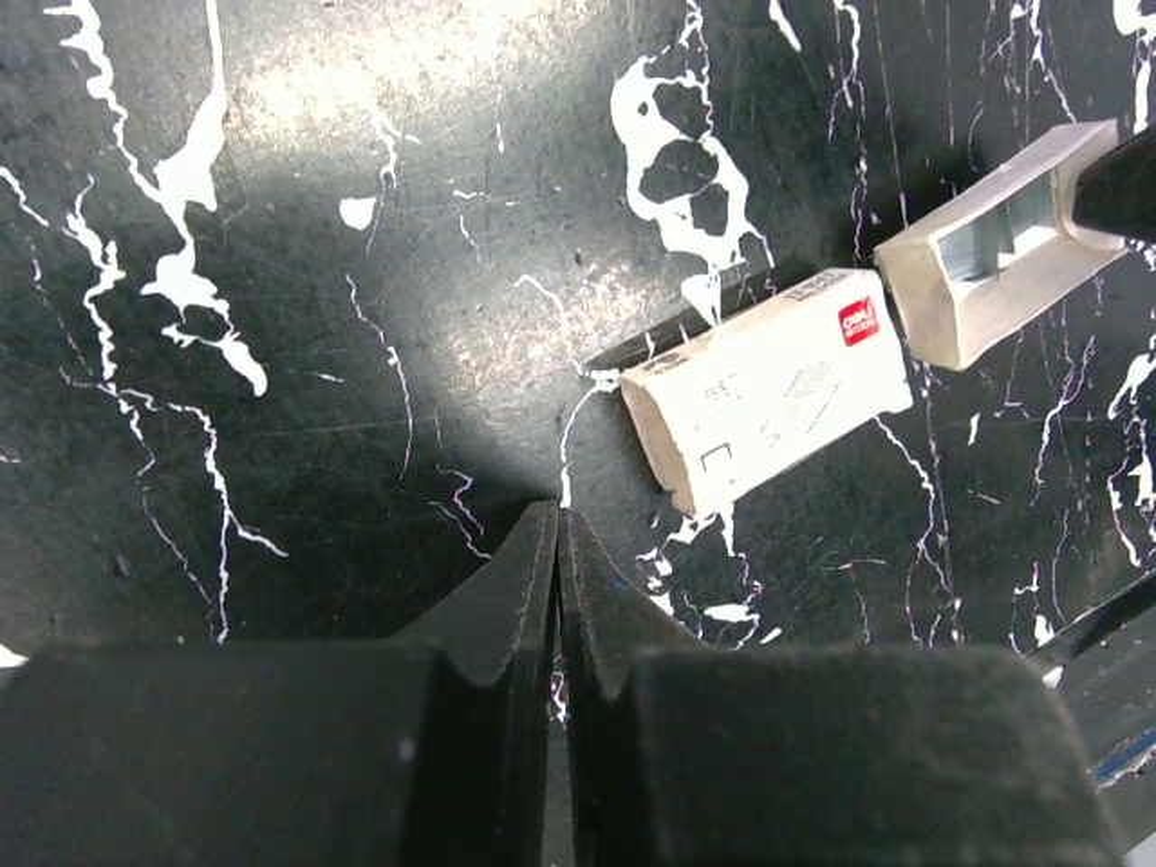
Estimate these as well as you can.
1. Where along the depth axis is the small white box seen at (748,398), counting from the camera?
~0.138m.
2. What's your best estimate of how long the small white box seen at (748,398) is?
~0.057m.
3. Hey, how wide's the small white box seen at (748,398)?
~0.032m.
